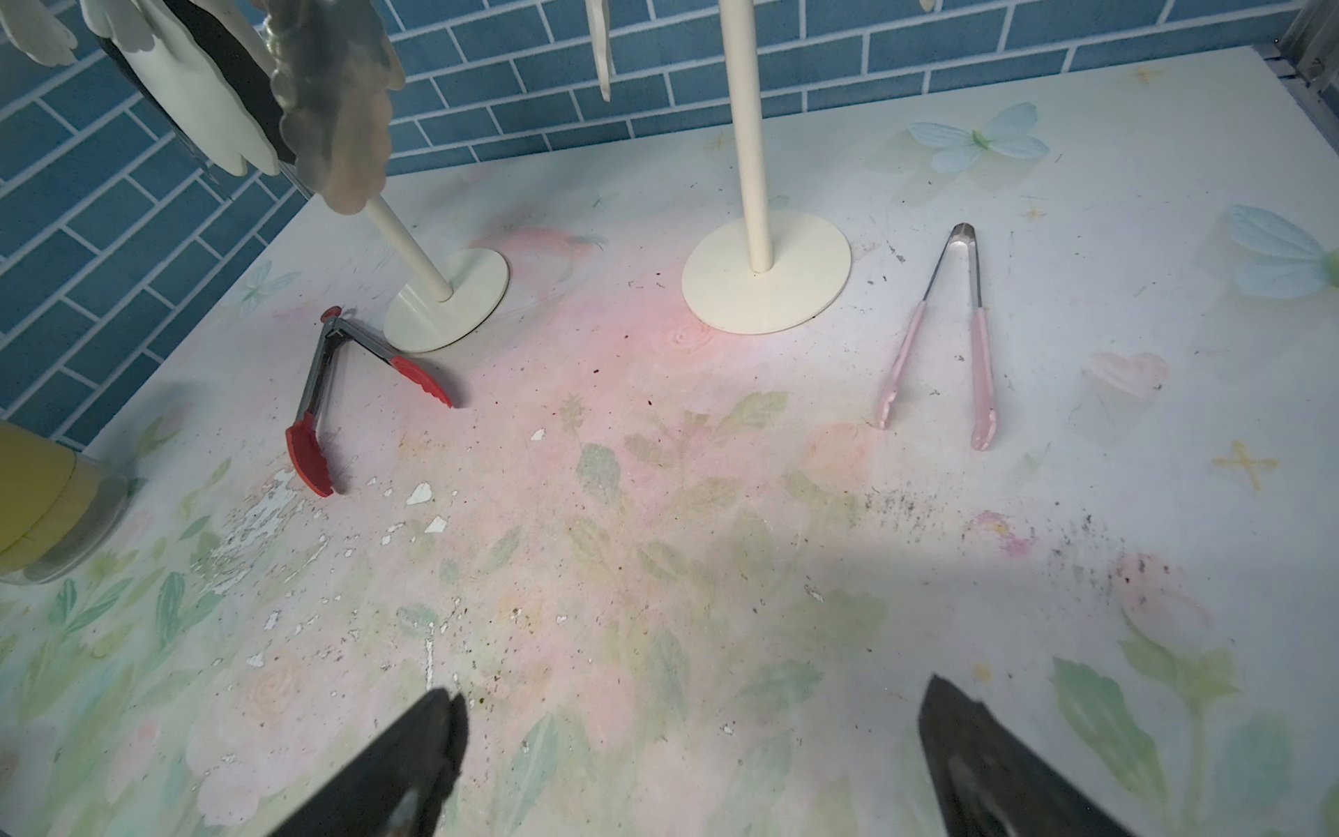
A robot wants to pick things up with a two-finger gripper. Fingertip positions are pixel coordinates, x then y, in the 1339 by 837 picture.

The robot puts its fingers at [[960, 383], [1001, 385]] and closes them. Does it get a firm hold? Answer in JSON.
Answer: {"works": true}

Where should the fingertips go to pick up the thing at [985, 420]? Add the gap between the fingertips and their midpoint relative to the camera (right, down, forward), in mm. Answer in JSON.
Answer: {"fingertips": [[954, 372], [1004, 375]], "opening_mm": 28, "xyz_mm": [194, -36, 301]}

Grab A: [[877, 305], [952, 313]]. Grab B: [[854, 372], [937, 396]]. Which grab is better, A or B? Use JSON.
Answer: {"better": "B", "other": "off_balance"}

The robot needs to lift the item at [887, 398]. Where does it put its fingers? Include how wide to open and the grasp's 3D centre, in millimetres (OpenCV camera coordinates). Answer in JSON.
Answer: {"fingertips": [[883, 352], [925, 362]], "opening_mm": 27, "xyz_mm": [155, -49, 321]}

